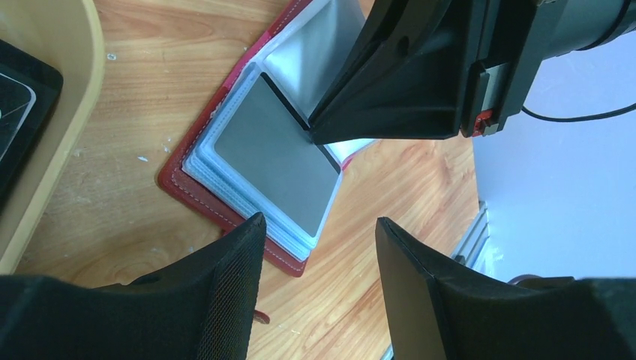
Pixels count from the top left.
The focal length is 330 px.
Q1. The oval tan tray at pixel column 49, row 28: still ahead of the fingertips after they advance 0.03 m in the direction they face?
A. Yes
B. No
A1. B

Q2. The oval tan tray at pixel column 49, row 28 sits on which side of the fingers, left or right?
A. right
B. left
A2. B

